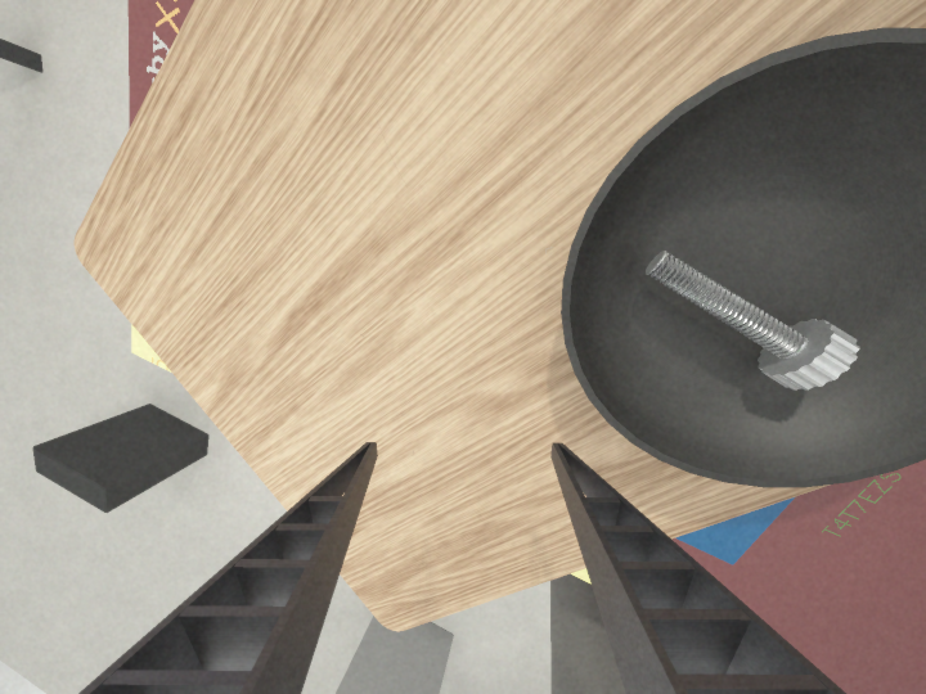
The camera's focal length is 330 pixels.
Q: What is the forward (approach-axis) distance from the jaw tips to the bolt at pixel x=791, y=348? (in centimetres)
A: 2.0 centimetres
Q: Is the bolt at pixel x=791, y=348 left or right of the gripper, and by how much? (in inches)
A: 4.4 inches right
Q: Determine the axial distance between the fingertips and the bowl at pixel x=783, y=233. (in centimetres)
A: 4.0 centimetres
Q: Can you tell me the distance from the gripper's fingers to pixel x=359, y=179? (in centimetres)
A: 13.2 centimetres
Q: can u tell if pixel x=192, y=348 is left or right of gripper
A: left
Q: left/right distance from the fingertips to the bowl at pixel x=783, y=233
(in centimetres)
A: 11.4 centimetres right
